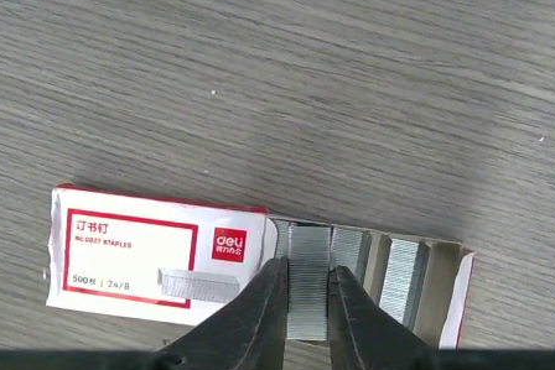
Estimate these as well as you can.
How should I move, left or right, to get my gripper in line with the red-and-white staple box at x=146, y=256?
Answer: left
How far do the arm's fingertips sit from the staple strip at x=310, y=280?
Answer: 0.002 m
